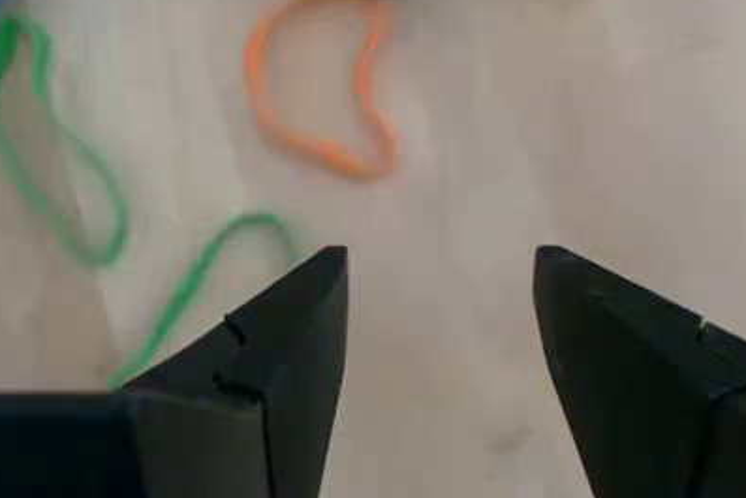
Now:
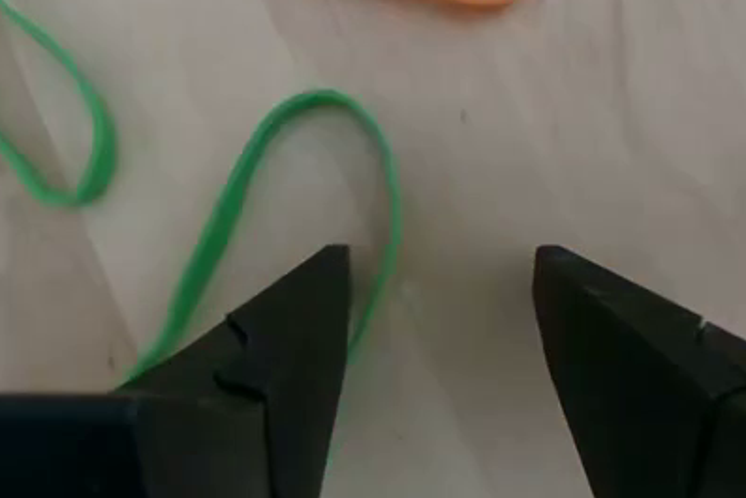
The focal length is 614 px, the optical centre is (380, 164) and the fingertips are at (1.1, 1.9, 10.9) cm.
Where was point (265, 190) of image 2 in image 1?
[219, 272]
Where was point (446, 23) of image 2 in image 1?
[344, 181]
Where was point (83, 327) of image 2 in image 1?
[85, 348]
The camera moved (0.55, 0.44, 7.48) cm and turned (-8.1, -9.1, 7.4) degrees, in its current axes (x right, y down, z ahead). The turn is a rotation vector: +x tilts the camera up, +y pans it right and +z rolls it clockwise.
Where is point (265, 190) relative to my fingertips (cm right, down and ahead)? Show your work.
Same point in image 1: (219, 272)
Lens distortion: small
Without the rotation = (219, 272) rotated by (8.1, 9.1, -7.4) degrees = (330, 195)
Parallax in x = 330 - 265 = 65 px
Pixels from centre = 330 - 380 = -50 px
Depth = (focal length · move right - pixels from centre · move ahead) / parallax = (614 · 0.55 - (-50) · 7.48) / 65 = (337.7 - (-374)) / 65 = 711.7 / 65 = 10.9 cm
Right of the camera = (x - centre x) · depth / focal length = (265 - 380) · 10.9 / 614 = -2.0 cm
Down from the camera = (y - centre y) · depth / focal length = (190 - 164) · 10.9 / 614 = 0.5 cm
From the fingertips = (right, down, depth) - fingertips = (-2.0, 0.5, 10.9) - (1.1, 1.9, 10.9) = (-3.1, -1.4, 0.0) cm
Between the fingers? maybe
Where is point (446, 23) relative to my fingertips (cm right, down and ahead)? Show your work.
Same point in image 1: (344, 181)
Lens distortion: small
Without the rotation = (344, 181) rotated by (8.1, 9.1, -7.4) degrees = (439, 92)
Parallax in y = 92 - 23 = 69 px
Pixels from centre = 92 - 164 = -72 px
Depth = (focal length · move down - pixels from centre · move ahead) / parallax = (614 · 0.44 - (-72) · 7.48) / 69 = (270.16 - (-538.56)) / 69 = 808.72 / 69 = 11.7 cm
Right of the camera = (x - centre x) · depth / focal length = (446 - 380) · 11.7 / 614 = 1.3 cm
Down from the camera = (y - centre y) · depth / focal length = (23 - 164) · 11.7 / 614 = -2.7 cm
From the fingertips = (right, down, depth) - fingertips = (1.3, -2.7, 11.7) - (1.1, 1.9, 10.9) = (0.2, -4.6, 0.8) cm
Between the fingers? no
